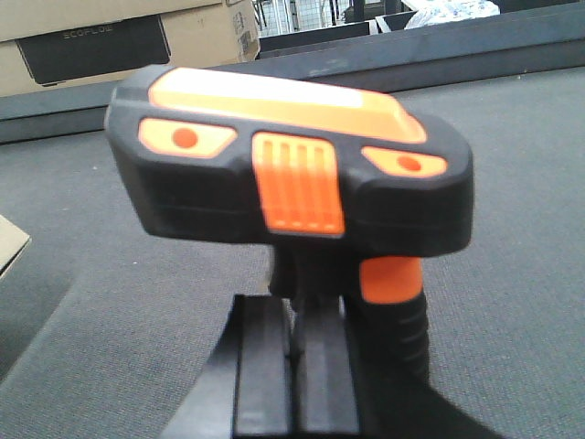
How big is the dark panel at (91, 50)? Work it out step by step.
Actual size ≈ 23.7 cm
Endpoints: (26, 63), (164, 37)
Size in the image = sqrt((164 - 26)^2 + (63 - 37)^2) = 140 px
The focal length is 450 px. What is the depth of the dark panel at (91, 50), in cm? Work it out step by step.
Depth = focal length * actual size / size in the image = 450 * 23.7 / 140 = 76.2 cm
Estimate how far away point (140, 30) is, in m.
0.70
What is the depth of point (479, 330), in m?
0.27
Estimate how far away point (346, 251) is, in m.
0.11
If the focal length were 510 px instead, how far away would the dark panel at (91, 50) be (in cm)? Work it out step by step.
Depth = focal length * actual size / size in the image = 510 * 23.7 / 140 = 86.3 cm
